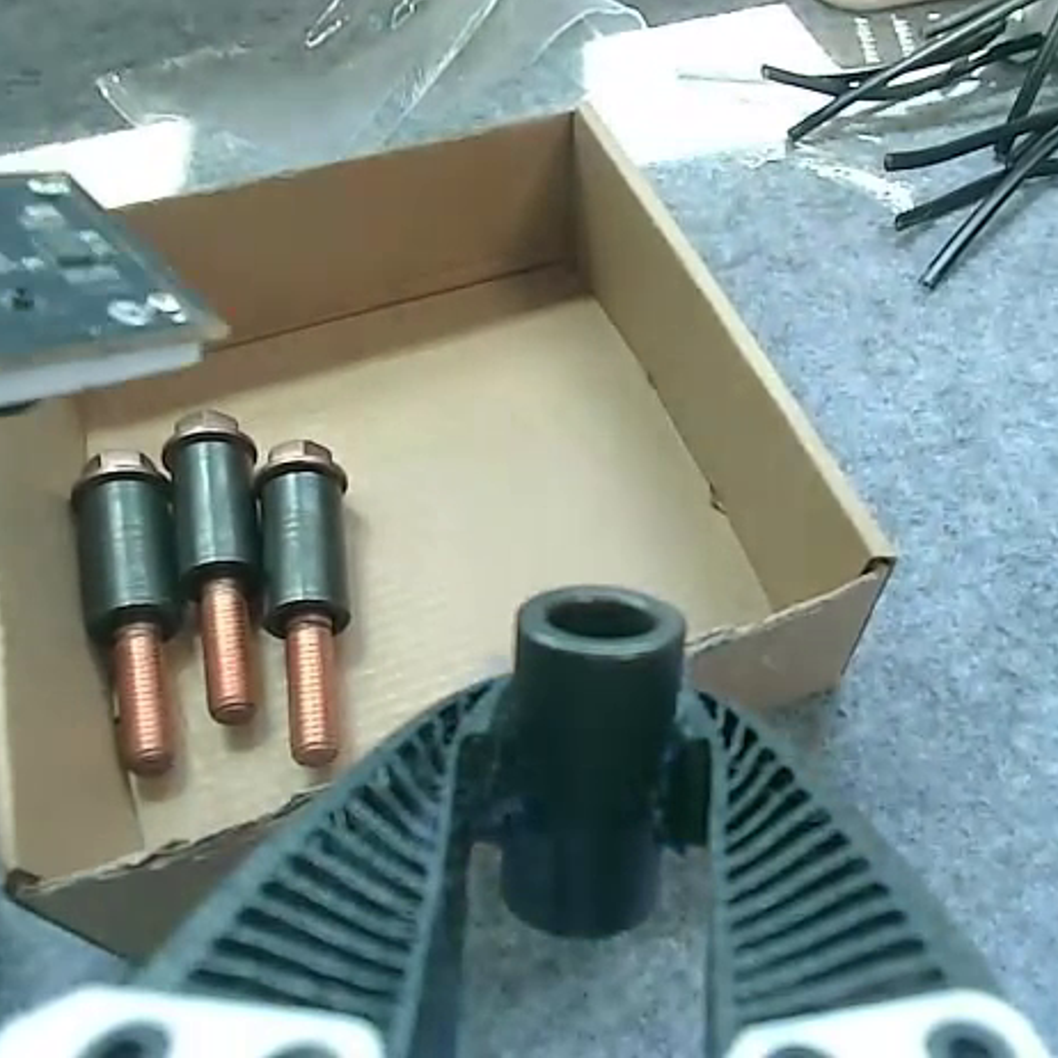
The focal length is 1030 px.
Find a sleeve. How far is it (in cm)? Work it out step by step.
Pixel: (591, 747)
Edges: (558, 933), (604, 587)
Size in the image = sqrt((604 - 558)**2 + (933 - 587)**2) = 349 px
Physical size ~ 4.0 cm
Distance from the camera = focal length * physical size / size in the image = 1030 * 4.0 / 349 = 11.8 cm
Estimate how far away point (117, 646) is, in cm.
21.2
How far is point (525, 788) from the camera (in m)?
0.116
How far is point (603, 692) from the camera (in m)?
0.109
